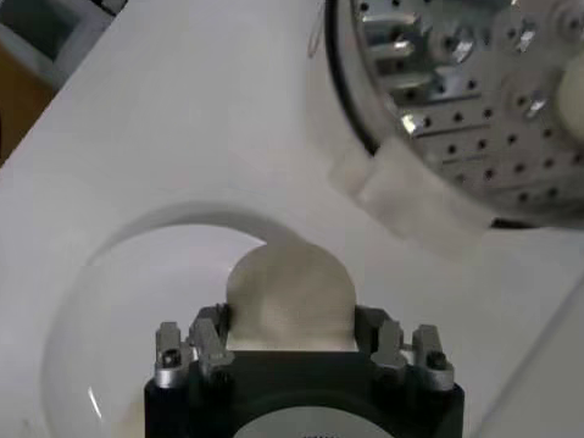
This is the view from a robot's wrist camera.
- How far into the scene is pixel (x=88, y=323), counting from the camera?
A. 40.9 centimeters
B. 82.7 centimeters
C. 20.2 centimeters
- A
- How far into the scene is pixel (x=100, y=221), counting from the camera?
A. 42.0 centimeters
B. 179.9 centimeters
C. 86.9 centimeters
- A
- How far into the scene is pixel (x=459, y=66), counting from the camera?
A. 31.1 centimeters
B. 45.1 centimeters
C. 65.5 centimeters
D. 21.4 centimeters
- A
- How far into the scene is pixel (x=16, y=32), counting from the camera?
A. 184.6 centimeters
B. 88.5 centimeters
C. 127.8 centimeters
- B
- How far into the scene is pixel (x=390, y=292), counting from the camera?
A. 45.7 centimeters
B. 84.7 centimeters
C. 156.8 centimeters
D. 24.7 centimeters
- A
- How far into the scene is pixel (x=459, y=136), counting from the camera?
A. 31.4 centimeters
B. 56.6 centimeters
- A
